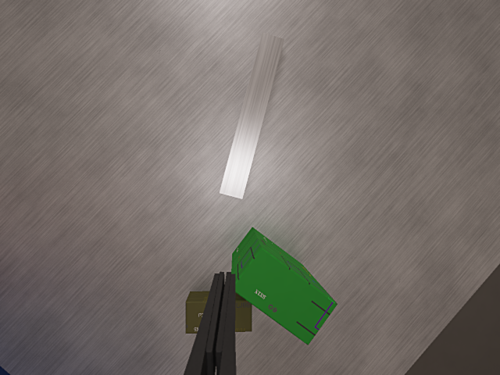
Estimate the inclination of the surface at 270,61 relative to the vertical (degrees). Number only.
90
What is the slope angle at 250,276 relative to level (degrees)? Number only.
0
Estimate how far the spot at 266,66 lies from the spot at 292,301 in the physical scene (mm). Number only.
214
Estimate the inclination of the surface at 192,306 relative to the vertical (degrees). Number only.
88
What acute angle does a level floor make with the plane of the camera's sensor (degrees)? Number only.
3
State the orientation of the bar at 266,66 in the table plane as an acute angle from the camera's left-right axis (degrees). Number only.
75
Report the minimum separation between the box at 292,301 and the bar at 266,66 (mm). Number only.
31
